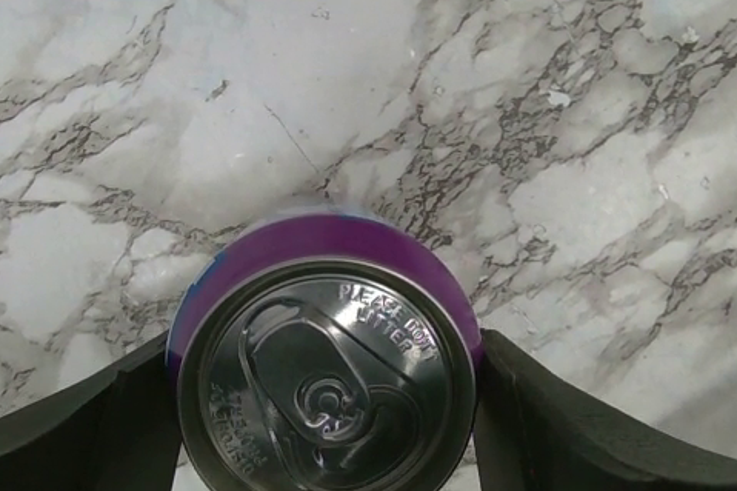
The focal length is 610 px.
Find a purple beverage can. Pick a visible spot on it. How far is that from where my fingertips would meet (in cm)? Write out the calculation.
Where the fingertips would meet: pixel (330, 343), depth: about 14.9 cm
Purple beverage can: pixel (325, 345), depth: about 11.0 cm
Forward = object depth - fingertip depth = 11.0 - 14.9 = -3.9 cm
Right of the fingertips: about 0.1 cm
Down from the fingertips: about -0.4 cm
Total distance = sqrt(forward^2 + right^2 + down^2) = sqrt((-3.9)^2 + 0.1^2 + (-0.4)^2) = 3.9 cm
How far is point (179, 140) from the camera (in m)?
0.22
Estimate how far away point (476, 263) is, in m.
0.24
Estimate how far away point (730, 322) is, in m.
0.25
